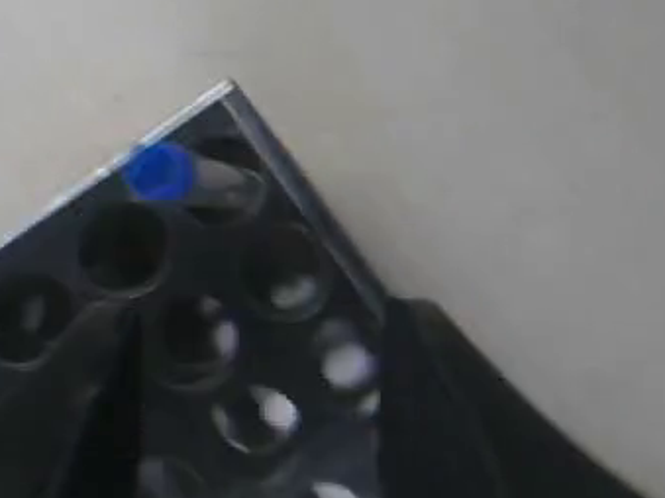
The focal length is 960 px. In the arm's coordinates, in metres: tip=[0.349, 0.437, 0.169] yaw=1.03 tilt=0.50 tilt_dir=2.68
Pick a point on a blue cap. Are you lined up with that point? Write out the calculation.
Blue cap: at (159, 173)
Spot straight below the gripper: (273, 317)
Gap right in the picture ≈ -0.022 m
Gap up in the picture ≈ 0.029 m
Picture right, in the arm's axes = (cos(yaw), sin(yaw)) = (cos(1.03), sin(1.03)) = (0.515, 0.857)
Picture up, in the arm's axes = (-sin(yaw), cos(yaw)) = (-0.857, 0.515)
Move = gap right × picture right + gap up × picture up = -0.022 × (0.515, 0.857) + 0.029 × (-0.857, 0.515) = (-0.036, -0.004) m
Goal = tip + move = (0.349, 0.437) + (-0.036, -0.004) = (0.313, 0.433) m
Distance to move = √((-0.036)² + (-0.004)²) = 0.036 m
Lined up (within 0.02 m)? 0.036 ≥ 0.02, so no
